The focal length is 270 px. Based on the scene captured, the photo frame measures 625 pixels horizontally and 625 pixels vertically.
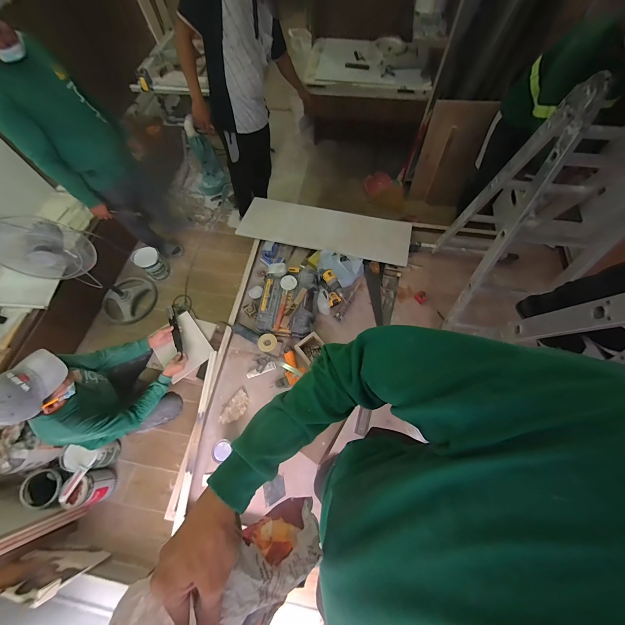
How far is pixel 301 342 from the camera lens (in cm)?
149.1

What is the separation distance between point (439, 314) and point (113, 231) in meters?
2.404

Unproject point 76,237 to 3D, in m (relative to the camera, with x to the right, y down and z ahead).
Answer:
(-1.258, -0.399, 1.446)

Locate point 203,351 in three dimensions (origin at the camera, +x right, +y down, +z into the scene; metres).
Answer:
(-0.640, 0.226, 1.587)

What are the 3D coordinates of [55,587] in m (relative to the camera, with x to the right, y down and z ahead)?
(-1.088, 1.167, 1.148)

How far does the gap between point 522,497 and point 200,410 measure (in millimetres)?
1488

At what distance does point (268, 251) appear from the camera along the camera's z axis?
5.870 ft

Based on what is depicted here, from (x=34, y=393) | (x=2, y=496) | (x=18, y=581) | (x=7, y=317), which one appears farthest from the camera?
(x=7, y=317)

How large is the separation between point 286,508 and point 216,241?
2.262 meters

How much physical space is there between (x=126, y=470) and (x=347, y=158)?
2.783 m

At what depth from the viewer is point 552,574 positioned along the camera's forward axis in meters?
0.136

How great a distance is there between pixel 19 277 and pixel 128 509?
1517 mm

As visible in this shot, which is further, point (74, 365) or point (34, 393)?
point (74, 365)

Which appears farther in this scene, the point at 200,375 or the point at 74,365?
the point at 200,375

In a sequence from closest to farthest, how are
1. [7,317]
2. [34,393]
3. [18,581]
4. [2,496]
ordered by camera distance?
[34,393] < [18,581] < [2,496] < [7,317]

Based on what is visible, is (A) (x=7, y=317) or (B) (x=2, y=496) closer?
(B) (x=2, y=496)

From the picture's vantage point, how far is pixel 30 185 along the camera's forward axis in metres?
1.889

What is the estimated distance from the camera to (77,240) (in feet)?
4.717

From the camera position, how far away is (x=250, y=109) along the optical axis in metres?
1.560

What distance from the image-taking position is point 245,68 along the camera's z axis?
1.400m

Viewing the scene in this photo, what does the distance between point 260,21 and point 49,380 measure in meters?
1.856

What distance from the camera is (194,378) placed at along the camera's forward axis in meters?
1.548

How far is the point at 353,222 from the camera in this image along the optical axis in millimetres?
1691
